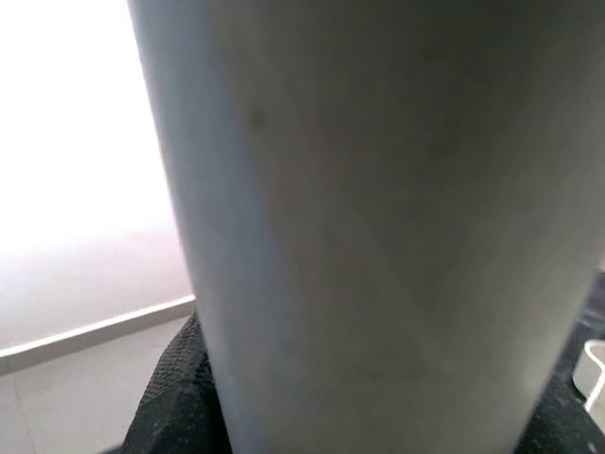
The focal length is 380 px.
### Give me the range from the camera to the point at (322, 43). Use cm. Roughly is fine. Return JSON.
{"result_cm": 4}

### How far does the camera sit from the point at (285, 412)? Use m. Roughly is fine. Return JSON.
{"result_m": 0.06}

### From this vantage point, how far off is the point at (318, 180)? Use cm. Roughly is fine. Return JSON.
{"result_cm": 5}

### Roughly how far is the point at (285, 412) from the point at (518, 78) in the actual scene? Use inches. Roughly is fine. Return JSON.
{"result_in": 2}

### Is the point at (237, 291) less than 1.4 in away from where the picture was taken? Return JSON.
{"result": false}

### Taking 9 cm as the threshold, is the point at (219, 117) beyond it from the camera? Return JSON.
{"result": false}

